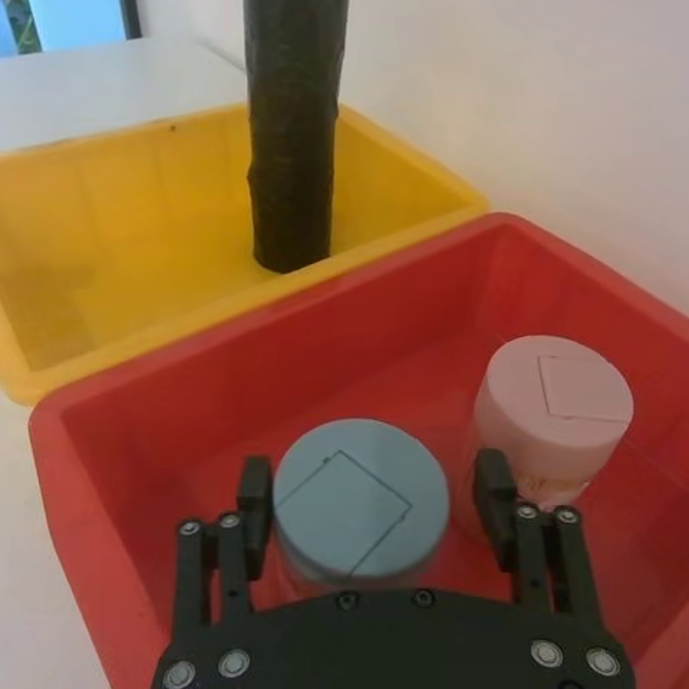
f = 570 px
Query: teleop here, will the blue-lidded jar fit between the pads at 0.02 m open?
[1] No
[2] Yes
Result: [1]
